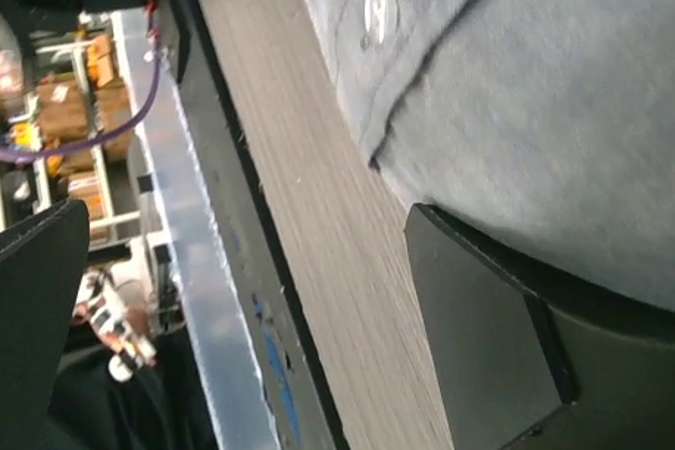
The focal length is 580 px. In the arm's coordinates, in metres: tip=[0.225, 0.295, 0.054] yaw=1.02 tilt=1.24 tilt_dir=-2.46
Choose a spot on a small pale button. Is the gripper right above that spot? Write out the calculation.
Small pale button: pixel (380, 12)
Going straight down, the gripper lands at: (381, 183)
Offset right in the image ≈ 0.003 m
Offset up in the image ≈ 0.052 m
Image right, in the arm's axes = (cos(yaw), sin(yaw)) = (cos(1.02), sin(1.02)) = (0.523, 0.852)
Image up, in the arm's axes = (-sin(yaw), cos(yaw)) = (-0.852, 0.523)
Move = offset right × image right + offset up × image up = 0.003 × (0.523, 0.852) + 0.052 × (-0.852, 0.523) = (-0.043, 0.030) m
New position = tip + move = (0.225, 0.295) + (-0.043, 0.030) = (0.182, 0.325) m
Length of the move = √((-0.043)² + 0.030²) = 0.052 m
Lined up (within 0.02 m)? 0.052 ≥ 0.02, so no
